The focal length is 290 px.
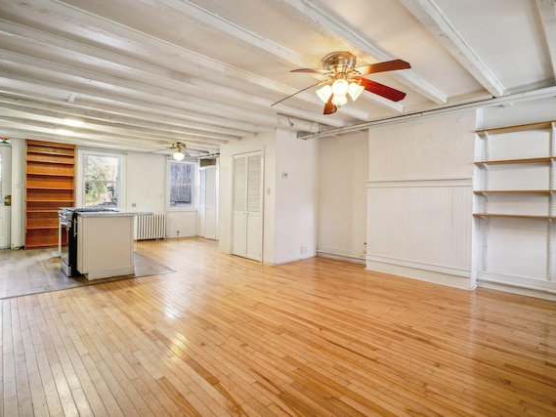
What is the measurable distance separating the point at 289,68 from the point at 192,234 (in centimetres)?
742

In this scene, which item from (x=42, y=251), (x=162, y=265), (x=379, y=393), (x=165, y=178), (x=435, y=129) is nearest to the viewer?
(x=379, y=393)

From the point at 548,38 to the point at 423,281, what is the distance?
10.9ft

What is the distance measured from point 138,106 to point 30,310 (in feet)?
9.10

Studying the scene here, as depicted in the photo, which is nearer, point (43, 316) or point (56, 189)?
point (43, 316)

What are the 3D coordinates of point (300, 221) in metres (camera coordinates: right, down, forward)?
(0.47, 0.26, 6.05)

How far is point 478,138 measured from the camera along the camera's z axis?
13.4 ft

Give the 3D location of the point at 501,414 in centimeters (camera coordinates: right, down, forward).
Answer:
(134, 123, 171)

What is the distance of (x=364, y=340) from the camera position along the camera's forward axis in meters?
2.63

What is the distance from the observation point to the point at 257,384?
79.2 inches

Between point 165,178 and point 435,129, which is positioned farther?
point 165,178

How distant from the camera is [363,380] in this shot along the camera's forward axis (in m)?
2.06

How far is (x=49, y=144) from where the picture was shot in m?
7.18

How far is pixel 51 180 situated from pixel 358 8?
807 cm

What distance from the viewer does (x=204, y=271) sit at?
509 centimetres

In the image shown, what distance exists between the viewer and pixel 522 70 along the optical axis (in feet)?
10.4

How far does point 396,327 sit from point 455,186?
244 centimetres

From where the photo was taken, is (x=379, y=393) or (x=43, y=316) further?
(x=43, y=316)

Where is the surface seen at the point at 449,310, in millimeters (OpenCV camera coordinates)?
(1987, 1180, 3337)

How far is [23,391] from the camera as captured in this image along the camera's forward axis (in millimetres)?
1955

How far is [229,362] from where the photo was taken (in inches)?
89.5

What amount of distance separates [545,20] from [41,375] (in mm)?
4549

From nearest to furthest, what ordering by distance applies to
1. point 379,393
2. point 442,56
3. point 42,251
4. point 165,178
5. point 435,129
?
point 379,393, point 442,56, point 435,129, point 42,251, point 165,178
